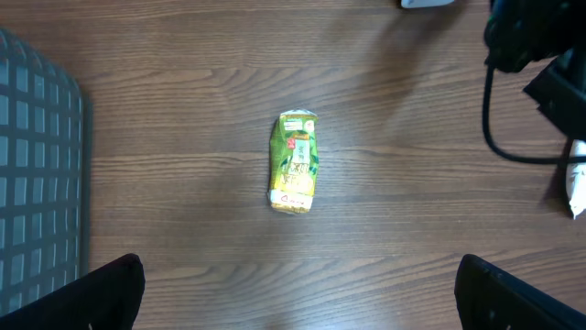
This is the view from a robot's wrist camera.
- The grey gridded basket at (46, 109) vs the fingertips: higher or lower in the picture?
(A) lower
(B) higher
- B
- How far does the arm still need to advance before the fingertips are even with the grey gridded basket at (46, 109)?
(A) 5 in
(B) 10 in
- B
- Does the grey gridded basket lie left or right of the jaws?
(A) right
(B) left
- B
